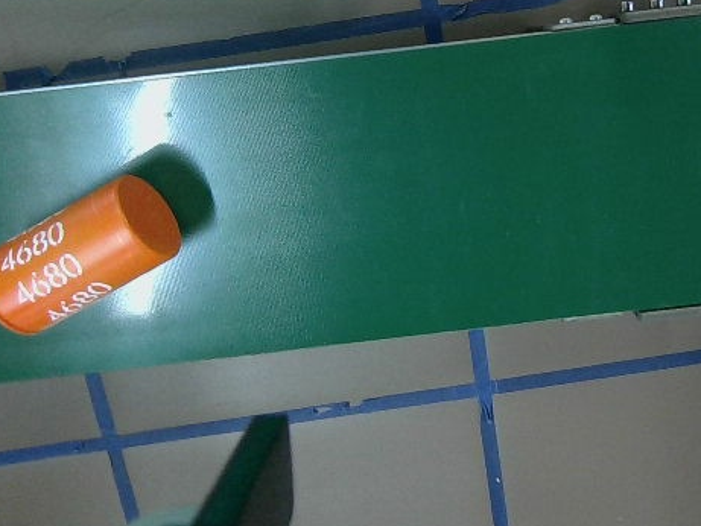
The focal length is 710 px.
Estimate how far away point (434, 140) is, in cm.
35.1
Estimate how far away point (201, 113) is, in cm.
34.6
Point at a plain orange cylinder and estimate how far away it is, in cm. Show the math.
Pixel: (116, 233)
Edge pixels: (53, 216), (101, 297)
Apparent size = √((101 - 53)² + (297 - 216)²) = 94 px
Physical size ≈ 4.5 cm
Distance from the camera = focal length · physical size / apparent size = 710 · 4.5 / 94 = 34.0 cm
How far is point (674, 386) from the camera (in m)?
0.464
